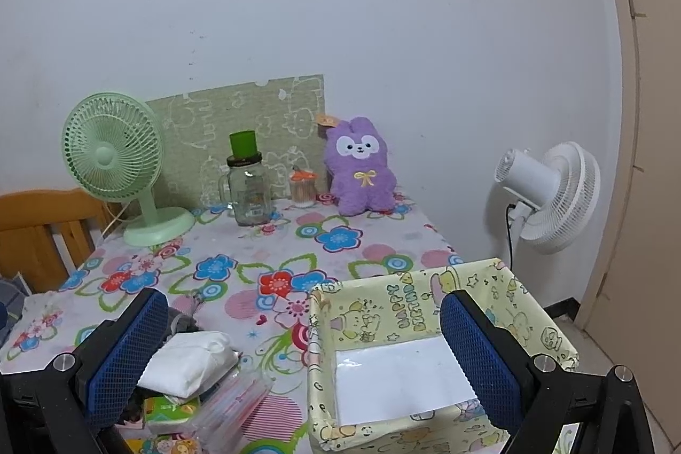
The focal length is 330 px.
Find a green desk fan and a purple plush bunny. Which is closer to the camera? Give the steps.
Green desk fan: at (111, 132), depth ~ 50.5 cm
Purple plush bunny: at (354, 154), depth ~ 66.8 cm
Depths: 50.5 < 66.8
Answer: green desk fan
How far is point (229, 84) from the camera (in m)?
0.707
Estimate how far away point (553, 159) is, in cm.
65.0
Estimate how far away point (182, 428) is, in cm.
23.6
